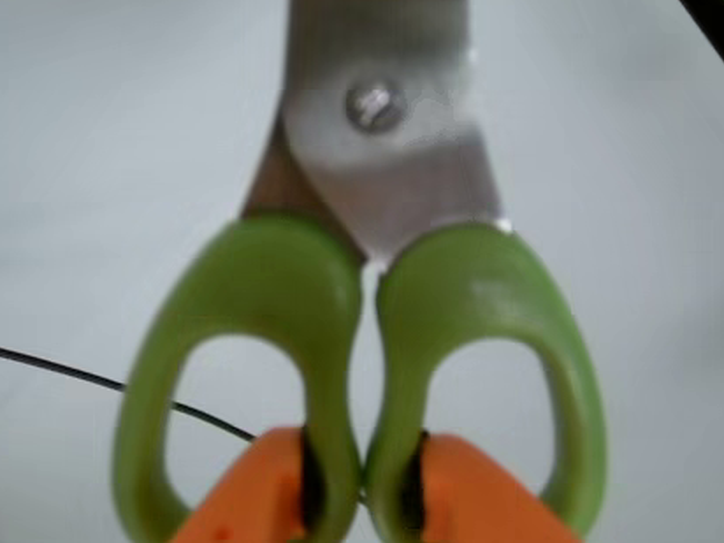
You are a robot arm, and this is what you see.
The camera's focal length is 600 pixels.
Q1. closer one? the spot at pixel (194, 440) / the spot at pixel (700, 419)
A1. spot at pixel (700, 419)

Q2. the spot at pixel (55, 333) further from lens than the spot at pixel (628, 434)
A2. yes

Q3. Which object, the spot at pixel (612, 209) or the spot at pixel (129, 299), has more distance to the camera?
A3. spot at pixel (129, 299)

Q4. The spot at pixel (612, 209) from the spot at pixel (129, 299), distance in cm? Just the number.
A4. 45.7

Q5. Report the depth value at the spot at pixel (644, 69). Use cm. Just the number.
A5. 34.8

Q6. Distance of the spot at pixel (628, 434) relative to the spot at pixel (194, 440) in cm? Just the number.
A6. 38.2

